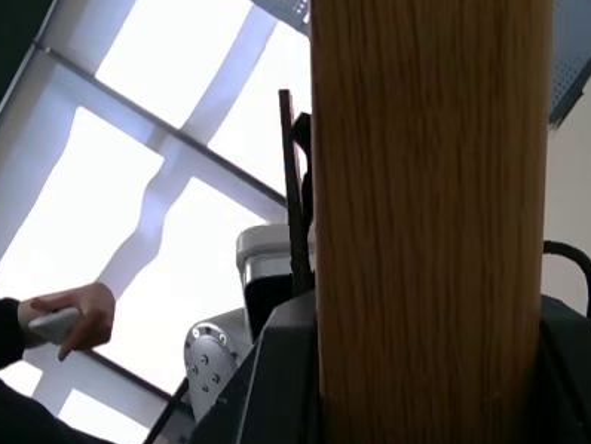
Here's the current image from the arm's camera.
Kindly provide the distance between the spot at 462,55 and the spot at 539,69. I need it in millimetres. Format: JSON
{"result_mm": 10}
Estimate the camera's range to the spot at 440,306. I need it in millimetres. Format: JSON
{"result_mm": 67}
For this image, determine the depth of the spot at 556,303. I need it in millimetres. Format: JSON
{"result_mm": 80}
Estimate depth: the spot at 501,226. I need it in millimetres. Format: JSON
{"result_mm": 67}
Depth reading at the spot at 462,55, in millimetres? Format: JSON
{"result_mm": 67}
